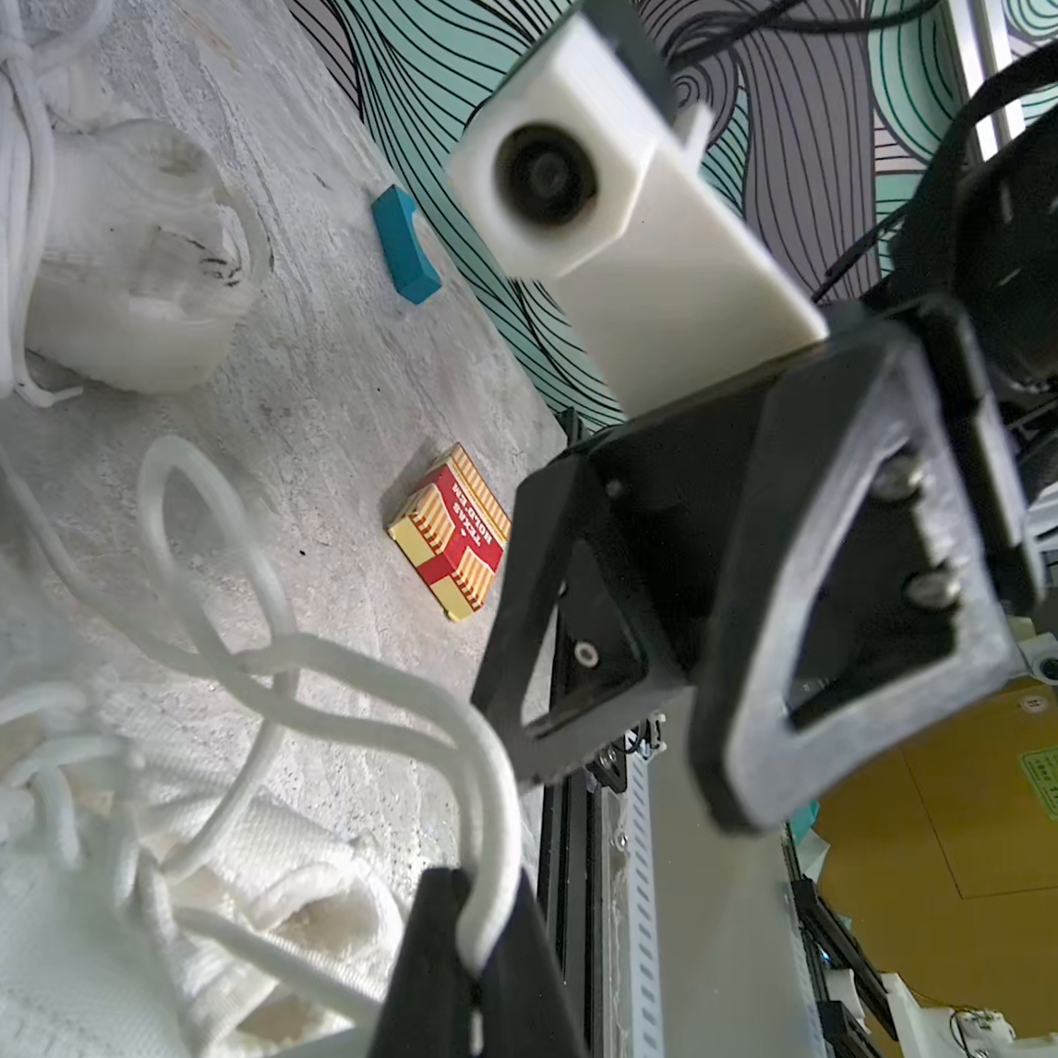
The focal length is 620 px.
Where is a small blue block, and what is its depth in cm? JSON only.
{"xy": [394, 209], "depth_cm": 46.2}
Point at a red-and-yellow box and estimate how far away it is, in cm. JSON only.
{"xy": [450, 528], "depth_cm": 35.3}
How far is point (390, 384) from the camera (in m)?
0.398
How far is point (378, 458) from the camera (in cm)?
35.7
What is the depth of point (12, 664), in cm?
12.9
